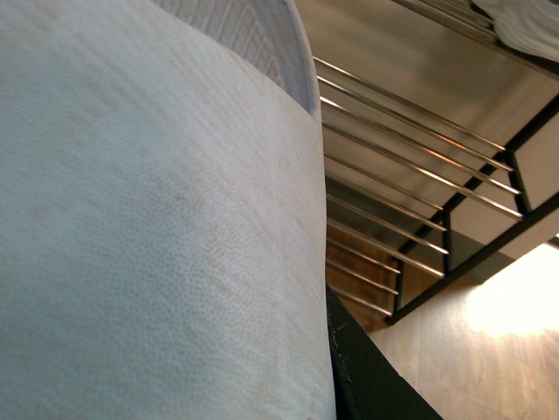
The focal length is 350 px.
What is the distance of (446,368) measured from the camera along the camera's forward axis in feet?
2.178

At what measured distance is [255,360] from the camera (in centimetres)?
6.0

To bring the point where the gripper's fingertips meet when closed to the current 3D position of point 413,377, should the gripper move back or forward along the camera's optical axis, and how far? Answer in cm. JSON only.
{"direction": "forward", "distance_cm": 53.4}

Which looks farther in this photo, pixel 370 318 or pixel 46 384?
pixel 370 318

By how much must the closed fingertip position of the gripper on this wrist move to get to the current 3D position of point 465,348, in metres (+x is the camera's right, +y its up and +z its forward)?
(0.369, -0.251, 0.601)

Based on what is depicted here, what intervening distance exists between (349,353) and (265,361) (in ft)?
0.059

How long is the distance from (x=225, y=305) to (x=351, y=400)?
0.027 meters

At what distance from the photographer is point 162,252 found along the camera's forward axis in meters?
0.058

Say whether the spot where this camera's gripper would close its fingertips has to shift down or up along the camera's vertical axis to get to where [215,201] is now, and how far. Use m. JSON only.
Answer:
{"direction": "up", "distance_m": 0.025}

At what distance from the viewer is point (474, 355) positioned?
698 millimetres

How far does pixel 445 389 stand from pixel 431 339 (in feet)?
0.307

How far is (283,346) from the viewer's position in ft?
0.218

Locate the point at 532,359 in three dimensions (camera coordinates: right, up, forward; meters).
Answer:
(0.537, -0.308, 0.732)

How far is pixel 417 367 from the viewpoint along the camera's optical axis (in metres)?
0.648

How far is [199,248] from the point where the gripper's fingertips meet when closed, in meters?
0.050

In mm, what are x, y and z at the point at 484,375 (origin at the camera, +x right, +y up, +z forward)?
(402, -317, 677)

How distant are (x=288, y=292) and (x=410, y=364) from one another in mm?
684

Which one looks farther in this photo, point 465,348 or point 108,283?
point 465,348

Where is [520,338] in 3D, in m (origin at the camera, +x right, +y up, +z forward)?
(0.529, -0.272, 0.757)

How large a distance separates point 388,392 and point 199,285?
38 millimetres

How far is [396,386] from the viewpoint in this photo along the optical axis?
63 mm

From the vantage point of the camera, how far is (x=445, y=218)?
2.052 ft

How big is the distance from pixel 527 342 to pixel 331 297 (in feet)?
2.960

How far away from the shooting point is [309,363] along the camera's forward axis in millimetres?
66
